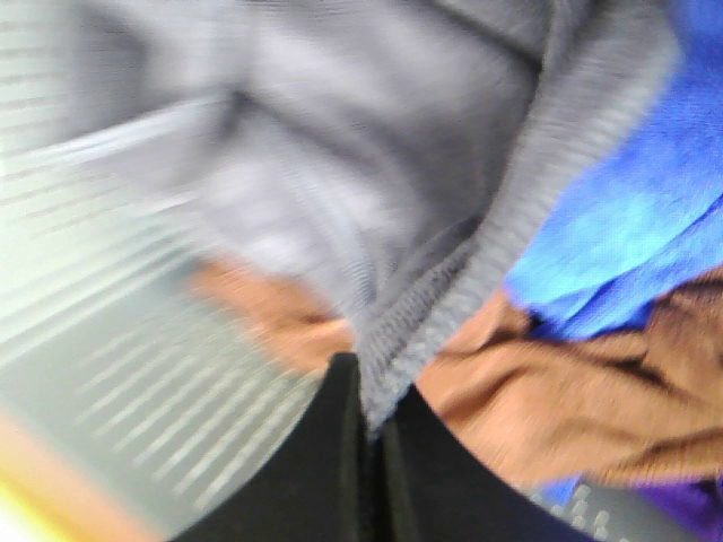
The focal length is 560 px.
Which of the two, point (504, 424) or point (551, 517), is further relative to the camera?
point (504, 424)

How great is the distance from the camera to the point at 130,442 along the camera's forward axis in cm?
25.8

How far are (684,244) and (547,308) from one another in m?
0.064

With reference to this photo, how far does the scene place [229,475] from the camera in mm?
260

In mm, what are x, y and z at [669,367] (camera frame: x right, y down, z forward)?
(129, 51, 235)

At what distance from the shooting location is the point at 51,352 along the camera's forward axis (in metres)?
0.276

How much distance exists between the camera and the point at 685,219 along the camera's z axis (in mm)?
203

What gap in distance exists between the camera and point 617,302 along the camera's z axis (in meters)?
0.237

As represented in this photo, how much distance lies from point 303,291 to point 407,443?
215 millimetres

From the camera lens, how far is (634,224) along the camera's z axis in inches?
8.18

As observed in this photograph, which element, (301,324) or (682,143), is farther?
(301,324)

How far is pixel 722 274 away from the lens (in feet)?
0.714

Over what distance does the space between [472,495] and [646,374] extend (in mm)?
214

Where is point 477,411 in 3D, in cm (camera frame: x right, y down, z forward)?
(5.6, 7.9, 26.7)

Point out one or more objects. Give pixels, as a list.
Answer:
- towel (373,169)

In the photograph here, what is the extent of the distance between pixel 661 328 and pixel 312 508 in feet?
0.701

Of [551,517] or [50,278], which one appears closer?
[551,517]

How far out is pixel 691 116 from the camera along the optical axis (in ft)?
0.576
